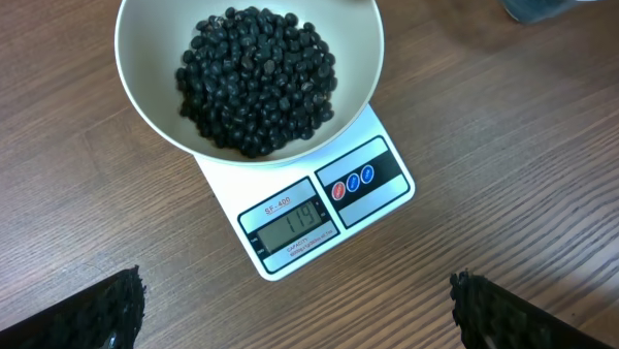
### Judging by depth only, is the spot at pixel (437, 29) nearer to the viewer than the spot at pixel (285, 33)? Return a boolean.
False

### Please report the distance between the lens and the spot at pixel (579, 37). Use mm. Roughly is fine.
350 mm.

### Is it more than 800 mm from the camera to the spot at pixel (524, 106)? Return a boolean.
False

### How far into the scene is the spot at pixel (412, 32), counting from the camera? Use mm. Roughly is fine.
334 mm.

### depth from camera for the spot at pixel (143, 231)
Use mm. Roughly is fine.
284 mm.

